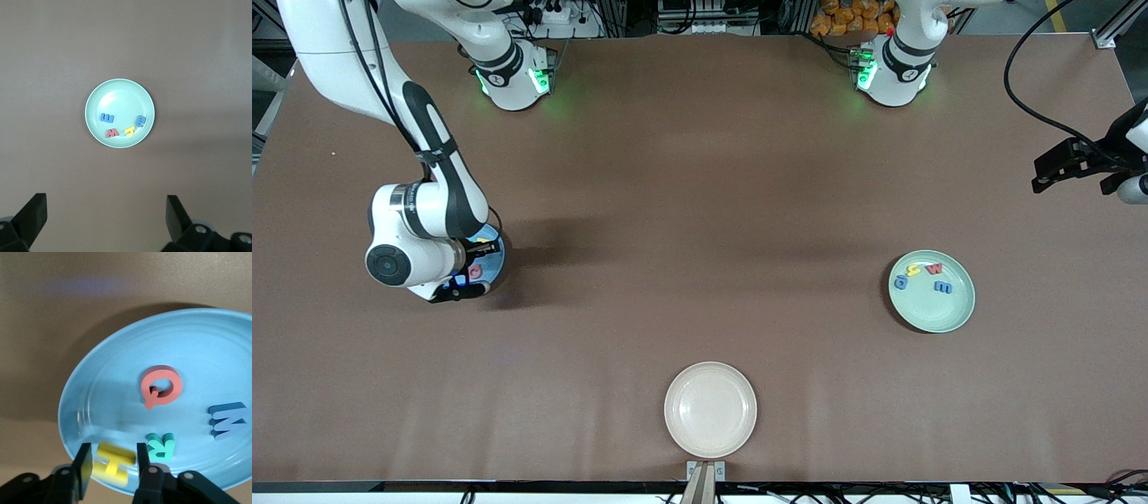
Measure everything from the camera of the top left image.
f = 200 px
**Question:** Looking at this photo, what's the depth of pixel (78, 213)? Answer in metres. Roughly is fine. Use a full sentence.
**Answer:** From where the picture was taken, pixel (78, 213) is about 0.65 metres away.

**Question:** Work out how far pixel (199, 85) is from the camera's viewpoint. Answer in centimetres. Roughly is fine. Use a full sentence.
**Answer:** The range from the camera to pixel (199, 85) is 59 centimetres.

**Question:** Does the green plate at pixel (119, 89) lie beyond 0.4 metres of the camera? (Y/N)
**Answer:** Y

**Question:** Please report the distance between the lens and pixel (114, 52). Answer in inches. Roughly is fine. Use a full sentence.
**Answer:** From the lens, pixel (114, 52) is about 23 inches away.

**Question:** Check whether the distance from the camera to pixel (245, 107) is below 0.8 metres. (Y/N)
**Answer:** Y

